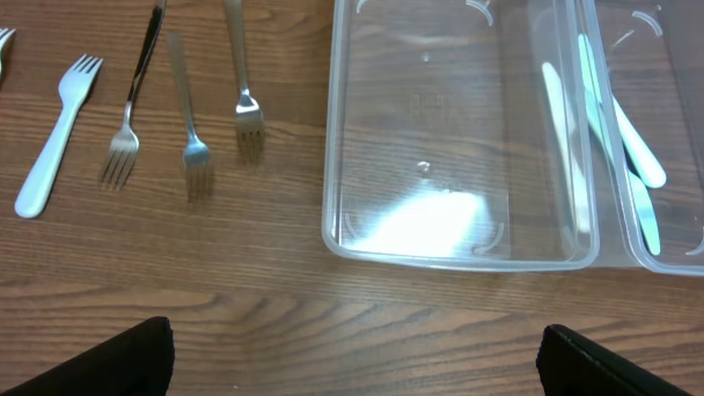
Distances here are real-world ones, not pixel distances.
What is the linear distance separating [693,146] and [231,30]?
1.595ft

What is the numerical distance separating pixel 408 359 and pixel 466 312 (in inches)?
2.53

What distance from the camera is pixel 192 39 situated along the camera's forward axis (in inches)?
14.60

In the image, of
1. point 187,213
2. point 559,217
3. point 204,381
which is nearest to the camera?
point 204,381

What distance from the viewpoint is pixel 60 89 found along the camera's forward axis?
0.343 meters

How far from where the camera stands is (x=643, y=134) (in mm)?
379

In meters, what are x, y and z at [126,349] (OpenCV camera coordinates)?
(-0.046, 0.031, 0.077)

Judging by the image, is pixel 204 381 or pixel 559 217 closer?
pixel 204 381

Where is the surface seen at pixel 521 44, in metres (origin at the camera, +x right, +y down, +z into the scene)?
(0.180, -0.163, 0.396)

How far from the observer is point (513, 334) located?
31.9 cm

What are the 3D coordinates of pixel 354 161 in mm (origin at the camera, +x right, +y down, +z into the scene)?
(3, -34, 350)

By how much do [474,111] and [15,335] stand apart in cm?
43.6

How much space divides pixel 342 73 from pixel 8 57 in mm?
309

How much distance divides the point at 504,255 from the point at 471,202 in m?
0.056

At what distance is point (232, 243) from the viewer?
323 millimetres

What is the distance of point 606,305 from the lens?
33.1 centimetres

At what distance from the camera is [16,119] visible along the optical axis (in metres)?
0.338

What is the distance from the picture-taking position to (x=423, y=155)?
1.168 ft

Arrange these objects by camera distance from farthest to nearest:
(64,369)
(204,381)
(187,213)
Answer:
(187,213)
(204,381)
(64,369)

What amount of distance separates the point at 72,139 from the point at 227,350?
0.232 metres

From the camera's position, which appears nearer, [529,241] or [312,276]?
[312,276]

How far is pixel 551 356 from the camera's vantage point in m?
0.089

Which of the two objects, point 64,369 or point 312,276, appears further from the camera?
point 312,276
